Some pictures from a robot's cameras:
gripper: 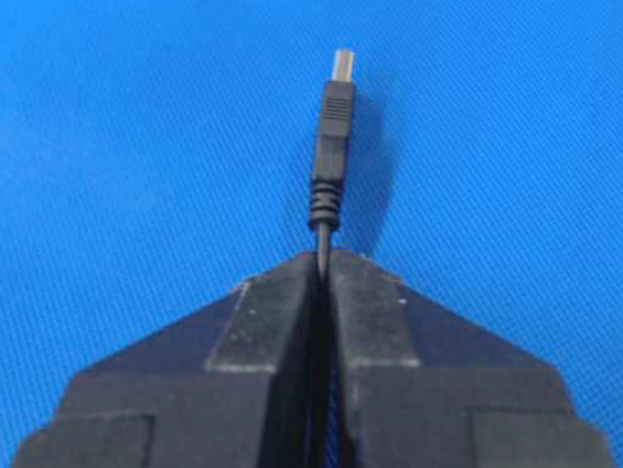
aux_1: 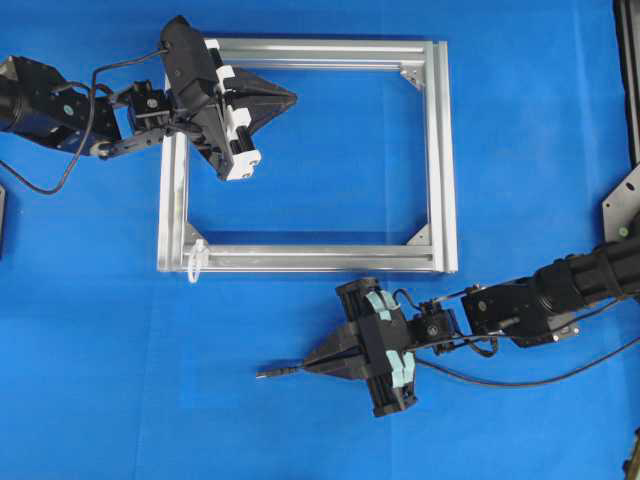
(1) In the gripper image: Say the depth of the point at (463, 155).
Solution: 19.0 cm
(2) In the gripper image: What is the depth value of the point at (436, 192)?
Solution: 18.4 cm
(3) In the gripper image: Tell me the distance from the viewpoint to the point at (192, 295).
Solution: 17.2 cm
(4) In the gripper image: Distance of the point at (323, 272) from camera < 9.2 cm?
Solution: no
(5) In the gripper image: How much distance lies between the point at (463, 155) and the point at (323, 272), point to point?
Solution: 5.6 cm
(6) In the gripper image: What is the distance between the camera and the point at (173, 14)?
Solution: 21.8 cm
